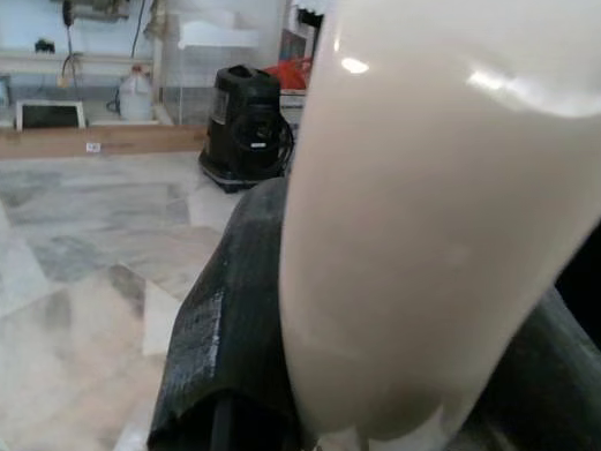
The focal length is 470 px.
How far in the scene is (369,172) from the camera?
0.07m

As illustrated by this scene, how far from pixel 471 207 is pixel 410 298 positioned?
1.7 centimetres

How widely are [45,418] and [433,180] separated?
1.02 meters

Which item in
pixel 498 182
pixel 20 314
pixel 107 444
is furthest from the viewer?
pixel 20 314

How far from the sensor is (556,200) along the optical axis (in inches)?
2.51

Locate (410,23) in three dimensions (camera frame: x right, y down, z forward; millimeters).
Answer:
(15, -28, 64)

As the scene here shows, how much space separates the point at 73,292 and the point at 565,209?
1250mm

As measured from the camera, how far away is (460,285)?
7.0 cm

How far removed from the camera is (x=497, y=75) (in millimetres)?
60

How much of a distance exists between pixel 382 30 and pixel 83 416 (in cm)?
100.3

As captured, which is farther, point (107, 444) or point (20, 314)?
point (20, 314)

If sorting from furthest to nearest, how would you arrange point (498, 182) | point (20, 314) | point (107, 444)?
point (20, 314), point (107, 444), point (498, 182)

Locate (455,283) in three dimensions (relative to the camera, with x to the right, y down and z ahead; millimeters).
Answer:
(23, 9, 70)

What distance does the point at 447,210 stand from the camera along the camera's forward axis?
6.5 cm

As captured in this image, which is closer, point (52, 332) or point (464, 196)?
point (464, 196)

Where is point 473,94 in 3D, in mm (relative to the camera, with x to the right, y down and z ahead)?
(22, -17, 60)

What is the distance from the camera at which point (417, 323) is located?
0.07 meters

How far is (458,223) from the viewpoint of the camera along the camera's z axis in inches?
2.58

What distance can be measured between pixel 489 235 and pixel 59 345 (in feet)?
3.68

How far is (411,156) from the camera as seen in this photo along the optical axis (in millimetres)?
64

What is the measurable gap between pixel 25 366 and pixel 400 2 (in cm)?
111.3

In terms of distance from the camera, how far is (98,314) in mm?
1103

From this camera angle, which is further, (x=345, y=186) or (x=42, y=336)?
(x=42, y=336)
